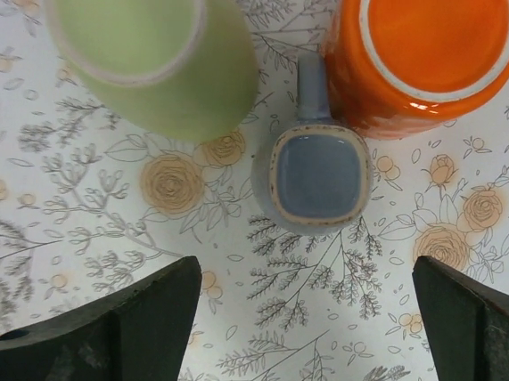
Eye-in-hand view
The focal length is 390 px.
1. Can you tell me whether the orange mug at pixel (434, 44) or the small blue-grey mug at pixel (319, 177) is farther from the gripper's fingertips?
orange mug
2. Quick check: is the hand left or right of the green mug at pixel (154, 53) in the frame?
right
3. If the robot picked up the small blue-grey mug at pixel (319, 177) and carried it over to the green mug at pixel (154, 53), would it move up or down in the image?
up
